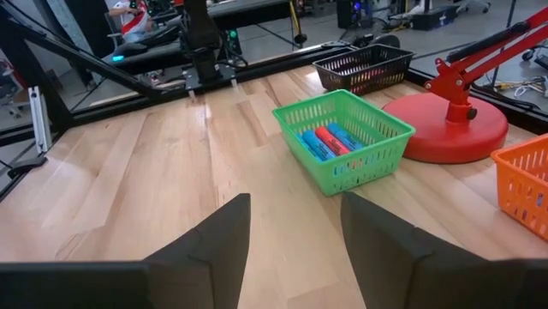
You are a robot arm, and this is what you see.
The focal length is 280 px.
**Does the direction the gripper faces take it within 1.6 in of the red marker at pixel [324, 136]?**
No.

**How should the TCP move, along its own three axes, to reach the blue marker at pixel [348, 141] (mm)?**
right: 89, then down: 51, then forward: 246

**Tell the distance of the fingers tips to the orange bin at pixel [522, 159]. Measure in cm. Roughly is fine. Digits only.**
25

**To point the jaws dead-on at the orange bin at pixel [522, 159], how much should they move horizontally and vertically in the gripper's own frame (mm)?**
right: 210, then down: 31

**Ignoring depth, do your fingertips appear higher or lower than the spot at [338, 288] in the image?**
Higher.

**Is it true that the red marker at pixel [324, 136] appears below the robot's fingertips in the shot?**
No.

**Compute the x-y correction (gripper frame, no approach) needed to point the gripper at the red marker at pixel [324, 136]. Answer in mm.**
right: 60, then down: 50

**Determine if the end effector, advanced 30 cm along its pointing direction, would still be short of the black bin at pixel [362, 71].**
Yes.

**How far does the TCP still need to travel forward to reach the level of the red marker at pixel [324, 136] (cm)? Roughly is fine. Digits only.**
27

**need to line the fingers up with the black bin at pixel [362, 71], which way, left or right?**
right

